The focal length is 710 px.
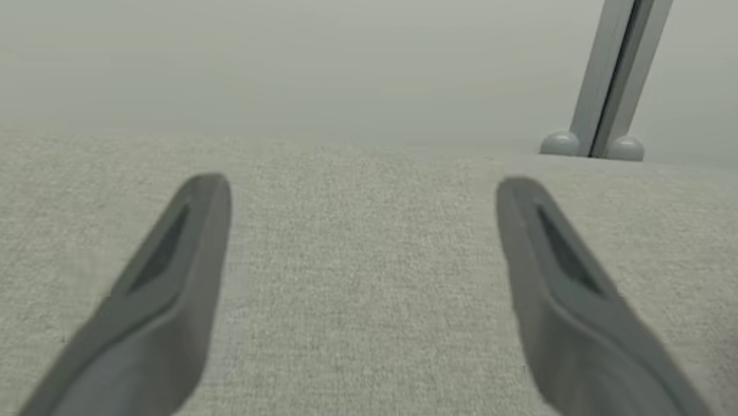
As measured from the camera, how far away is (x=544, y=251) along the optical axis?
87mm

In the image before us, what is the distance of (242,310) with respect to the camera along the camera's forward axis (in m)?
0.287

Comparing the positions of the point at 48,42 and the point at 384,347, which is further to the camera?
the point at 48,42

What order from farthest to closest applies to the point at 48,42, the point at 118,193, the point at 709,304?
1. the point at 48,42
2. the point at 118,193
3. the point at 709,304

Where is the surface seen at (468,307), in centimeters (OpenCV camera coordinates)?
(4.2, 4.2, 29.9)

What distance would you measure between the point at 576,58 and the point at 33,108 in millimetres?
551

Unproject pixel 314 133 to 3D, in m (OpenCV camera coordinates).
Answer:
(-0.056, -0.079, 0.734)

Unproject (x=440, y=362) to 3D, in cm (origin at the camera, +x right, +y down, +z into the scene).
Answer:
(2.8, 5.8, 27.2)

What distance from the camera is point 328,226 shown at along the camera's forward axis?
344 mm

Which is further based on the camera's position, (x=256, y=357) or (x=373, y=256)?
(x=373, y=256)

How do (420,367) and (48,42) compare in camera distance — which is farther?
(48,42)

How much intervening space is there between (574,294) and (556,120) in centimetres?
68.2

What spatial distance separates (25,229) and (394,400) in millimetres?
189

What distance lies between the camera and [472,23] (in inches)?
26.39

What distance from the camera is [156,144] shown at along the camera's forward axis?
0.418 m

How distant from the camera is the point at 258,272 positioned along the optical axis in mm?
309

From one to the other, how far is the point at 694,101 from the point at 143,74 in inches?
22.34

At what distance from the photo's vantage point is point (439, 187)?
0.390 metres

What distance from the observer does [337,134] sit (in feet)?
2.407

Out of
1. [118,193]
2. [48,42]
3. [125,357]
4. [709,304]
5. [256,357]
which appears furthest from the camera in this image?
[48,42]

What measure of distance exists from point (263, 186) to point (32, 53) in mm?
434

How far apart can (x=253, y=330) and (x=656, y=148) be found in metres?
0.599

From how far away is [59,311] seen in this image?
279mm
